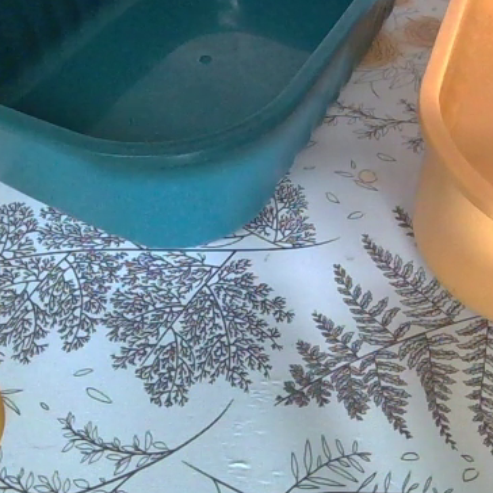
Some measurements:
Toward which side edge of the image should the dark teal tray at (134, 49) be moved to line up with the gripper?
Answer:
right
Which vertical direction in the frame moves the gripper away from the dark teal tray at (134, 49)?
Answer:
down
